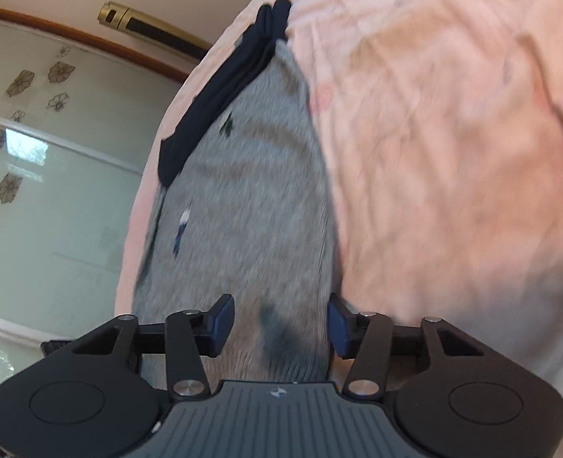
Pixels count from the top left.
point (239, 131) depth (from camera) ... 0.32m
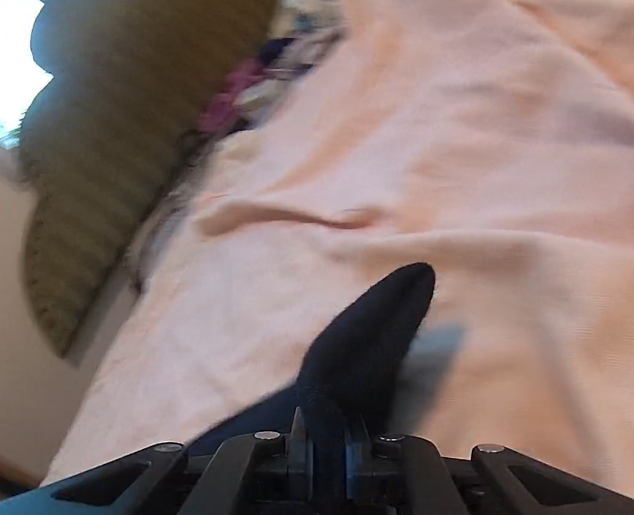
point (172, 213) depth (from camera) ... 1.05m
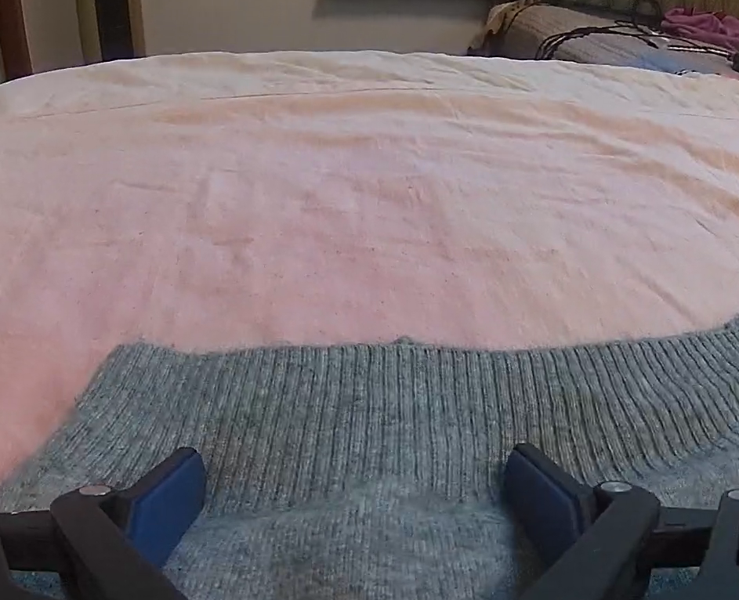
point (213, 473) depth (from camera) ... 0.14m
